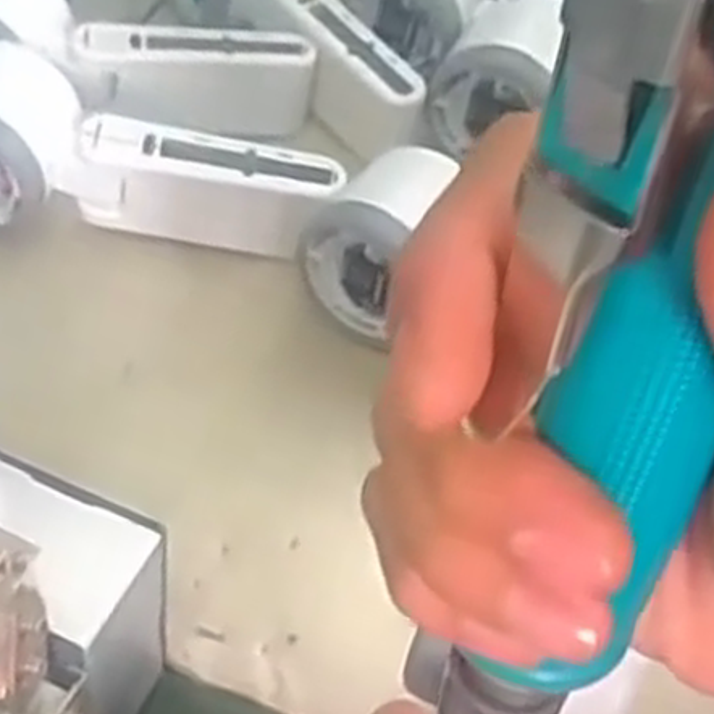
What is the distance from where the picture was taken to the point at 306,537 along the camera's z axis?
0.403 metres

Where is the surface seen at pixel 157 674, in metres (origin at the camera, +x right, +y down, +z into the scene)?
(-0.057, 0.092, 0.343)

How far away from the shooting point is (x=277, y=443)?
429mm

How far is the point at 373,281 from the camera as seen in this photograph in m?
0.448

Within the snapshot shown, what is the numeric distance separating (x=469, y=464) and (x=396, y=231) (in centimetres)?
24.9

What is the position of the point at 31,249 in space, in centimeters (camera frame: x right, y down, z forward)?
(-12.8, -4.2, 47.4)

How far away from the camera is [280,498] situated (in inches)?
16.23

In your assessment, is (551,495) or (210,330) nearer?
(551,495)

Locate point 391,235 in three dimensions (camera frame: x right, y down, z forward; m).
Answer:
(0.011, -0.041, 0.429)

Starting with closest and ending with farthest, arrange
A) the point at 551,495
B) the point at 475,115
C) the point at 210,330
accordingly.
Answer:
the point at 551,495, the point at 210,330, the point at 475,115

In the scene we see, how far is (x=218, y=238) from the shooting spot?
48.6 centimetres

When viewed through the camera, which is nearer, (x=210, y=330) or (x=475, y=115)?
(x=210, y=330)

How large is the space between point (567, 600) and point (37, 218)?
0.342m

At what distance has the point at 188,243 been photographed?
48.7cm

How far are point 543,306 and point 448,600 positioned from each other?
0.172 ft

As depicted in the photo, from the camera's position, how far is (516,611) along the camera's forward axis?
0.636ft

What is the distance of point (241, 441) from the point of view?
1.407 ft

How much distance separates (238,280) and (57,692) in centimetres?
23.2

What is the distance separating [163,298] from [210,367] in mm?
39

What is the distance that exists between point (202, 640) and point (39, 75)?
0.237 metres

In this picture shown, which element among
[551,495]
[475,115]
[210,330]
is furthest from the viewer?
[475,115]

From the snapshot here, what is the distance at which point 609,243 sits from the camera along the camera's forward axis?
158mm
